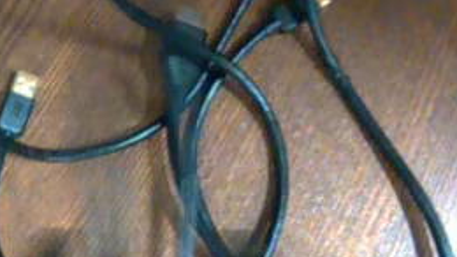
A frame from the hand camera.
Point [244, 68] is 0 centimeters above the work surface.
